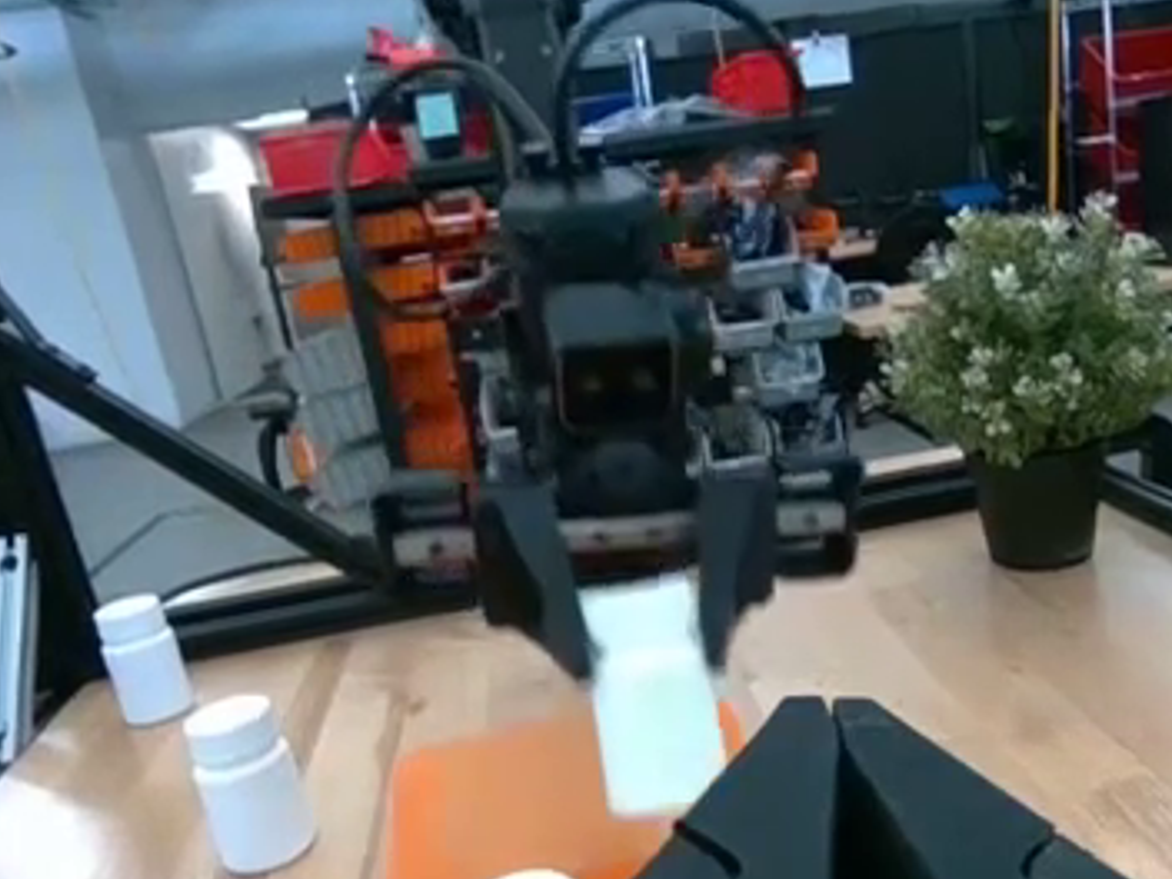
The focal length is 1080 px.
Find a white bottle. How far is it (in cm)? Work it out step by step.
Location: (251, 784)
Opposite edges: (225, 702), (274, 868)
Span in the image = √((274 - 225)² + (868 - 702)²) = 173 px
Actual span ≈ 8.0 cm
Depth = focal length · actual span / span in the image = 1080 · 8.0 / 173 = 49.9 cm
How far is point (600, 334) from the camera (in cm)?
39.5
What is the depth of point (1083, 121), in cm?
460.5
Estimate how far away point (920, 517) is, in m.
0.853
